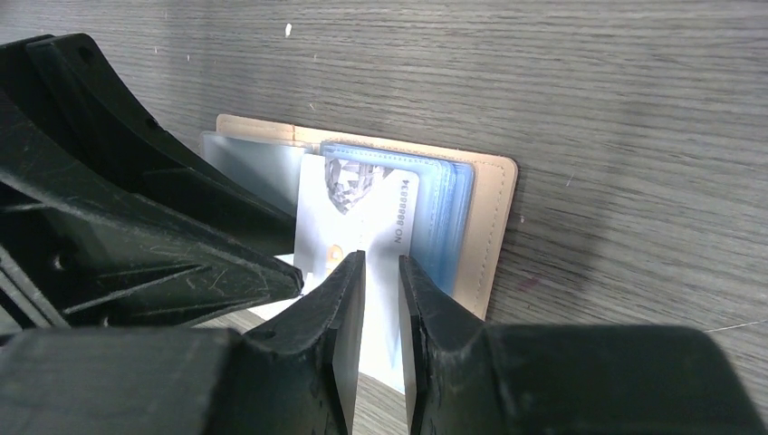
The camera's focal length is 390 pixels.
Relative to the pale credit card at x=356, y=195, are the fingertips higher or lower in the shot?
lower
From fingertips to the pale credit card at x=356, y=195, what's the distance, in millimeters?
approx. 29 mm
